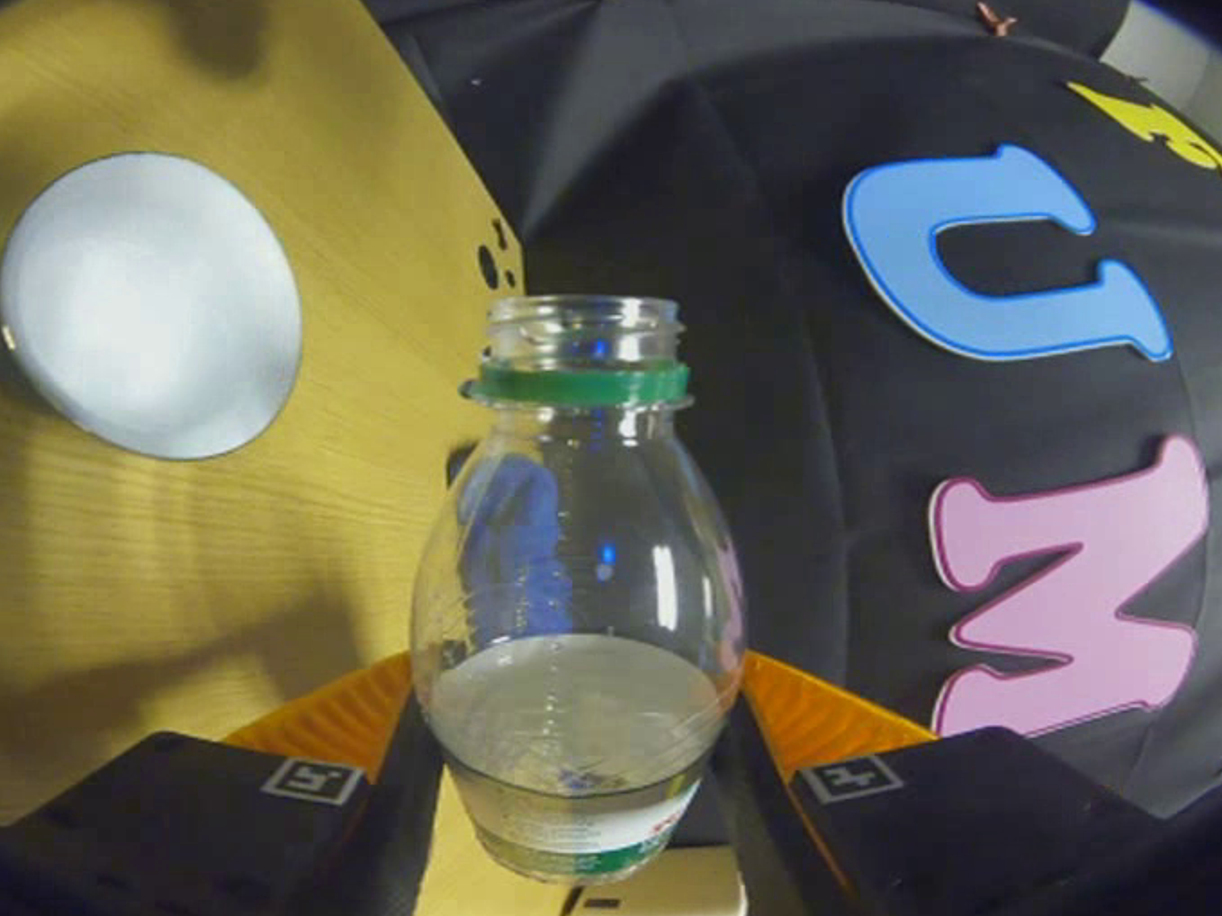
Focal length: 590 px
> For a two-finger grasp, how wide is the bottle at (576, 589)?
5.7 cm.
